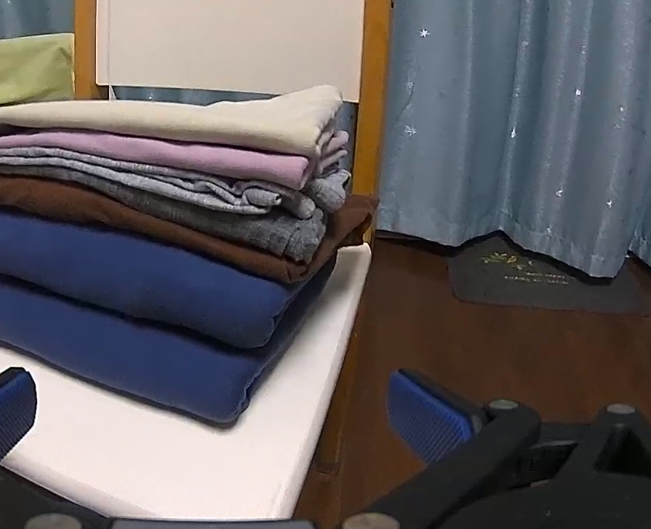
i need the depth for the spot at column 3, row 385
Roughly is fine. 0.09 m
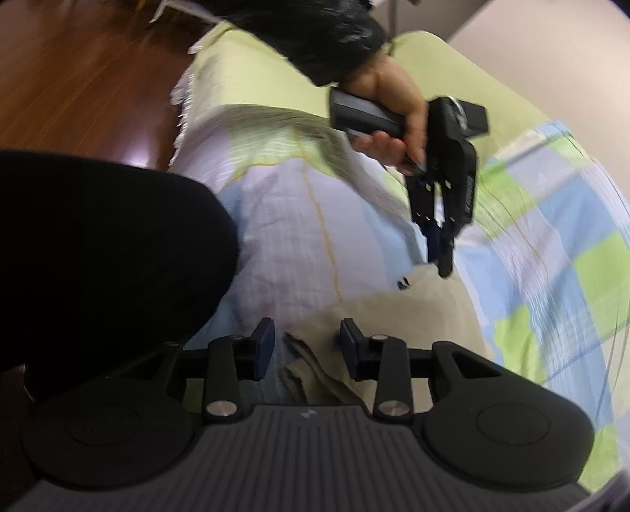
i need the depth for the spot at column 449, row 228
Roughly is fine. 0.27 m
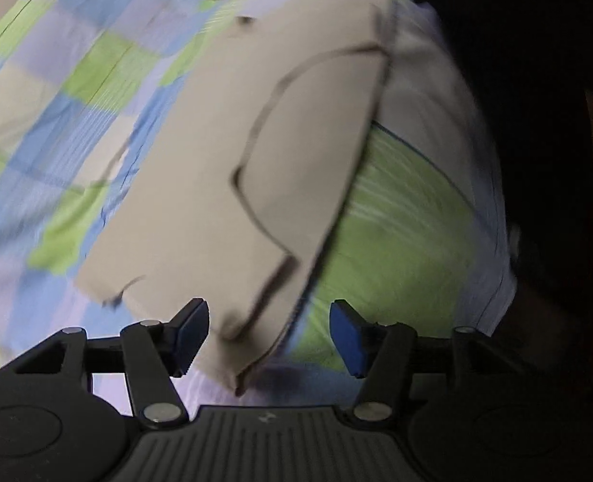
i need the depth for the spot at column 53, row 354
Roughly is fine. 0.07 m
